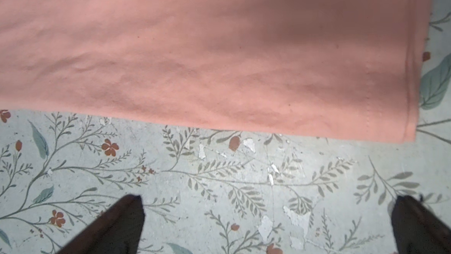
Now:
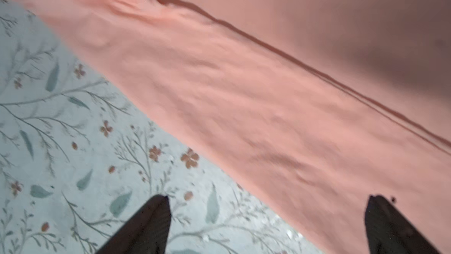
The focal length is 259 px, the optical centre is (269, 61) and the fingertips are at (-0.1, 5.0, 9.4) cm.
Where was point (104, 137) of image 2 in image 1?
out of view
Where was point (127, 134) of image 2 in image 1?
out of view
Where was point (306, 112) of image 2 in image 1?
[60, 9]
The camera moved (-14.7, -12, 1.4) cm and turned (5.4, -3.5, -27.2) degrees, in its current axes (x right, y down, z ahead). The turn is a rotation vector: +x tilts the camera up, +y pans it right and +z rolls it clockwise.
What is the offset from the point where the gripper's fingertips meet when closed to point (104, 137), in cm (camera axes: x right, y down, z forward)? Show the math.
Same point in image 1: out of view, so can't triangulate
Depth by eye ≈ 24.7 cm
Right of the camera ≈ -15.7 cm
Down from the camera ≈ 6.7 cm
Offset = (right, down, depth) - fingertips = (-15.7, 6.7, 24.7) - (-0.1, 5.0, 9.4) = (-15.6, 1.7, 15.3) cm
Between the fingers? no
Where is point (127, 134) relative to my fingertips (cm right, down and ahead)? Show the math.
Same point in image 1: out of view, so can't triangulate
Depth by eye ≈ 24.0 cm
Right of the camera ≈ -13.1 cm
Down from the camera ≈ 6.3 cm
Offset = (right, down, depth) - fingertips = (-13.1, 6.3, 24.0) - (-0.1, 5.0, 9.4) = (-13.0, 1.3, 14.6) cm
Between the fingers? no
